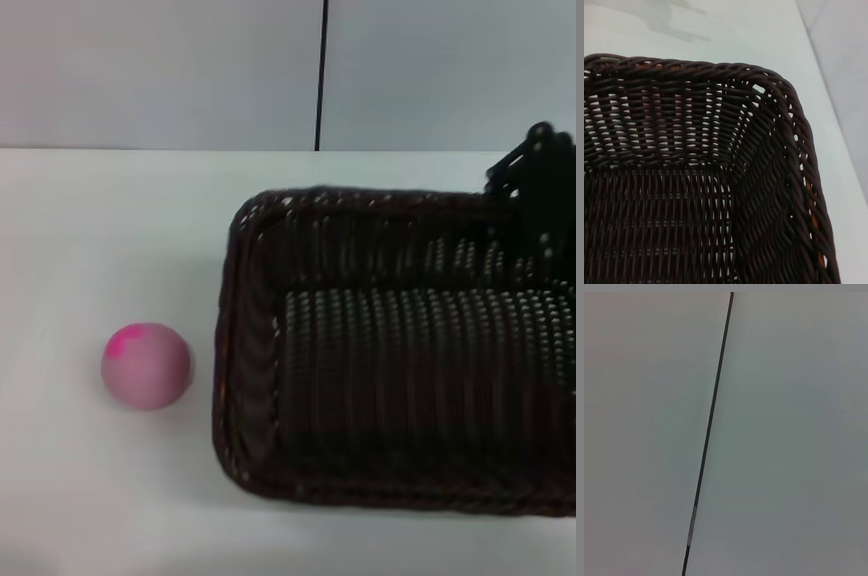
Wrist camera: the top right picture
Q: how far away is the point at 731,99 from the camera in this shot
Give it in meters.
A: 0.333
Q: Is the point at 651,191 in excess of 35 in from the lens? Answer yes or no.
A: No.
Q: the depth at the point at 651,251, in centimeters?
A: 33.5
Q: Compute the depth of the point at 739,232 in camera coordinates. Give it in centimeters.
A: 35.4
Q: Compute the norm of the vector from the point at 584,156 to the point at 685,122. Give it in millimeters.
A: 107
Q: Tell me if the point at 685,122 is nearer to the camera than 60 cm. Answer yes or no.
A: Yes.
